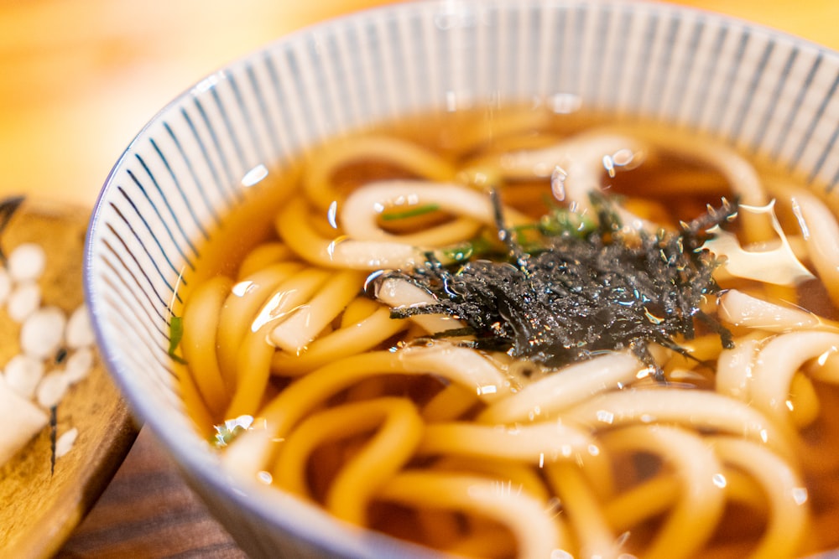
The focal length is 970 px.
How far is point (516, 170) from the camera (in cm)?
20.4
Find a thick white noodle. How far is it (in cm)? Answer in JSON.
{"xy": [350, 375], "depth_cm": 16.3}
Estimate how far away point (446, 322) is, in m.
0.166
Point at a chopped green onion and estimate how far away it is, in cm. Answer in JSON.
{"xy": [410, 212], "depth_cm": 19.4}
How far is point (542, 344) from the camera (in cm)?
16.2
